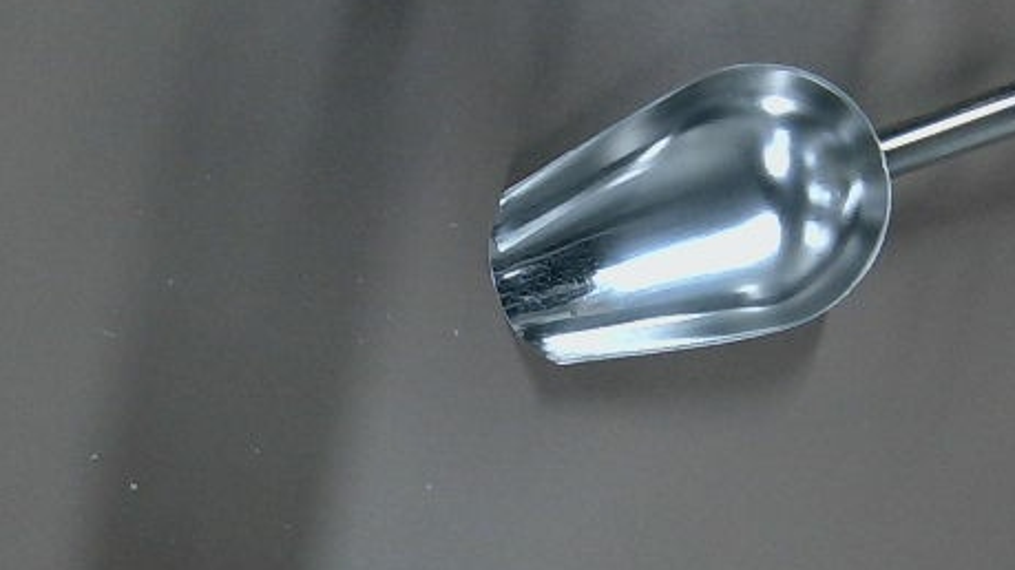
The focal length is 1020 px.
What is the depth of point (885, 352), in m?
0.410
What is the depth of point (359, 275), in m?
0.406
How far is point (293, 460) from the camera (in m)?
0.408
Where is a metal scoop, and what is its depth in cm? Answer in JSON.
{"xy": [721, 215], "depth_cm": 38.4}
